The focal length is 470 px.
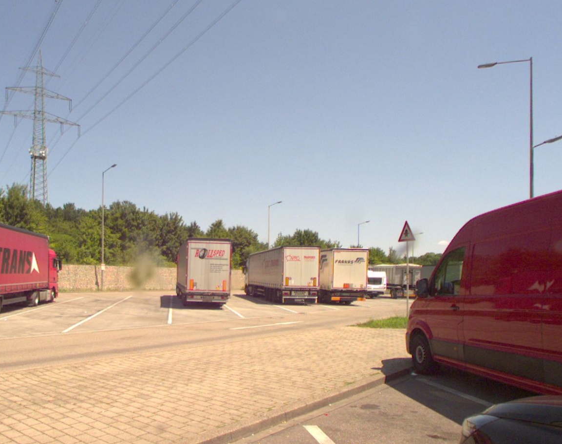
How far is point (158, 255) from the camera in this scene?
57.4m

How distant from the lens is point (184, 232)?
6256 cm

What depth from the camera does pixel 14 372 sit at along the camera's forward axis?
6375 mm

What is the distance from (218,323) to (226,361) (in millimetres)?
10194

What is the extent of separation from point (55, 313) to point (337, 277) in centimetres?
2020

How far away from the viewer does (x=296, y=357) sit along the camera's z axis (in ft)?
30.4

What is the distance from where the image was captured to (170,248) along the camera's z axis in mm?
57836

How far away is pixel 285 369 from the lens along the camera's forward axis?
25.8 feet

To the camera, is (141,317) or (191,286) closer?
(141,317)

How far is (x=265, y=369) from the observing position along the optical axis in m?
7.84

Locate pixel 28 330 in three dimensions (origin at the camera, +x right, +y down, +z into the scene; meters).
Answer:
(-8.32, 3.46, 13.98)

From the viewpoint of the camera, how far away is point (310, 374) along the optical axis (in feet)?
24.8

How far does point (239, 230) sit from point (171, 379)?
222 ft

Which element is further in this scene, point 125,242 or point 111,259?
point 125,242

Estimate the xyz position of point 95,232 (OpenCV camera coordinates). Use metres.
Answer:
(-20.21, 0.90, 48.67)

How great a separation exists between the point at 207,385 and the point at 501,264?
4.04 m

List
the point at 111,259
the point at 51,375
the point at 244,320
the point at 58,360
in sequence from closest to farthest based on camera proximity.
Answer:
the point at 51,375, the point at 58,360, the point at 244,320, the point at 111,259

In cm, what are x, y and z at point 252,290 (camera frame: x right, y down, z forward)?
(-282, 618, 4372)

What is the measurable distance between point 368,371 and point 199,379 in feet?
9.62

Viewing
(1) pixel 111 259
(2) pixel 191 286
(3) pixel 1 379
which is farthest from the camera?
(1) pixel 111 259

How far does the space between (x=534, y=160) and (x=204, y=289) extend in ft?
56.3

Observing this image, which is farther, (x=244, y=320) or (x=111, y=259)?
(x=111, y=259)

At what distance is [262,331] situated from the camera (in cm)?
1487
